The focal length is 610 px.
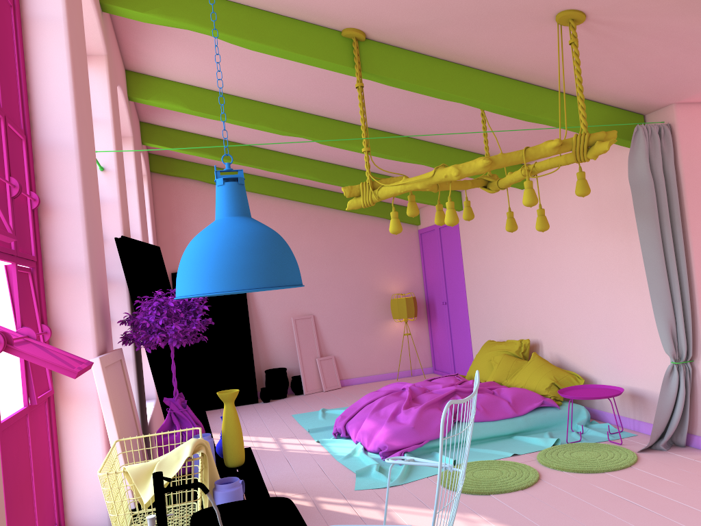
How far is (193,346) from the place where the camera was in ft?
31.4

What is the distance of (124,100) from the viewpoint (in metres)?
5.92

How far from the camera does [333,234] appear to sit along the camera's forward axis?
34.5 ft

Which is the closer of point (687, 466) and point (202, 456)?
point (202, 456)

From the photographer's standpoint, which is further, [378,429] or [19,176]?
[378,429]

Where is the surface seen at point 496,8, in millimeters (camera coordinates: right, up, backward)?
(984, 1760, -4089)

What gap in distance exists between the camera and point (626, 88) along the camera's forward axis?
195 inches

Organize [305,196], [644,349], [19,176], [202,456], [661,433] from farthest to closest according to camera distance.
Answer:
1. [305,196]
2. [644,349]
3. [661,433]
4. [19,176]
5. [202,456]

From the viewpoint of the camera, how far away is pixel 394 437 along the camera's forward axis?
5.84 meters

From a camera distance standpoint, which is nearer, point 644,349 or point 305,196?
point 644,349

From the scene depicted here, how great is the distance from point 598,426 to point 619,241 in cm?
188

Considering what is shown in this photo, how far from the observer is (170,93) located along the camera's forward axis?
633 cm

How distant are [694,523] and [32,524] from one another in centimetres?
369

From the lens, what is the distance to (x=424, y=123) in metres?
6.47

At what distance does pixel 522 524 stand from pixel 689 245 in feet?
9.04

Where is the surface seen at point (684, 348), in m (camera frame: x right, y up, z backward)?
(2.80, -0.66, -5.08)

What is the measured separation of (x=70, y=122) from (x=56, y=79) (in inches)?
8.3

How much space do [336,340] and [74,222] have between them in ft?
25.7

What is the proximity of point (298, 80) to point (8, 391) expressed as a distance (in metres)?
4.06

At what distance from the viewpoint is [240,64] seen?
223 inches

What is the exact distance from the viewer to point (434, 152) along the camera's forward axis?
7053mm

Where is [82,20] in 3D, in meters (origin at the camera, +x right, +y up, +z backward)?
(-1.46, 1.36, -3.30)

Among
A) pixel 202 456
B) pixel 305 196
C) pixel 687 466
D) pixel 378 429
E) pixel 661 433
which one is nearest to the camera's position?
pixel 202 456
